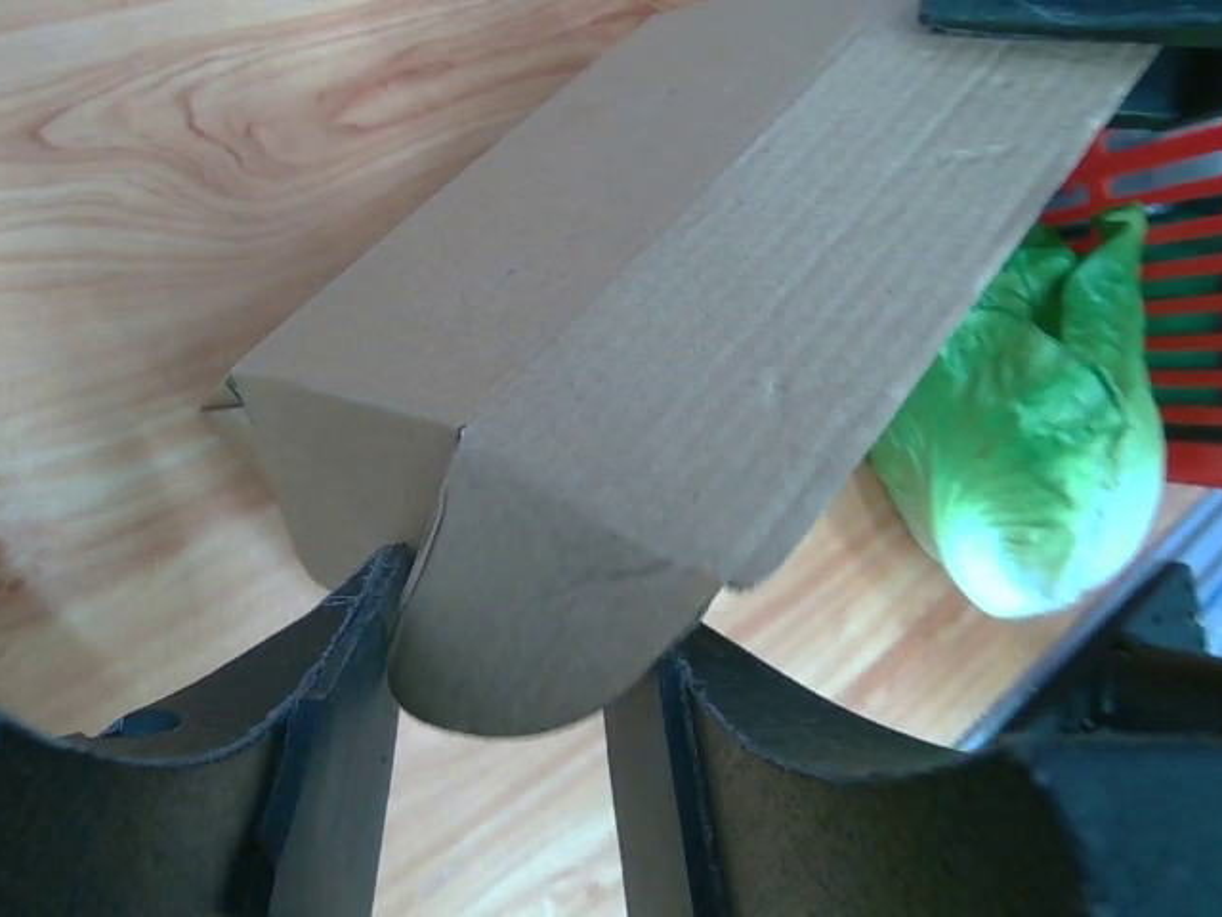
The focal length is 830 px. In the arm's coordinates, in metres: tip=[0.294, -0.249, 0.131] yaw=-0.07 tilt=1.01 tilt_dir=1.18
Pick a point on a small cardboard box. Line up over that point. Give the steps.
Small cardboard box: pixel (575, 396)
Where the gripper would land: (501, 563)
Gap right in the image ≈ -0.002 m
Gap up in the image ≈ 0.027 m
Image right, in the arm's axes = (cos(yaw), sin(yaw)) = (cos(-0.07), sin(-0.07)) = (0.998, -0.070)
Image up, in the arm's axes = (-sin(yaw), cos(yaw)) = (0.070, 0.998)
Move = gap right × image right + gap up × image up = -0.002 × (0.998, -0.070) + 0.027 × (0.070, 0.998) = (0.000, 0.027) m
New position = tip + move = (0.294, -0.249) + (0.000, 0.027) = (0.294, -0.222) m
Distance to move = √(0.000² + 0.027²) = 0.027 m
Lined up before the move (within 0.02 m)? 0.027 ≥ 0.02, so no
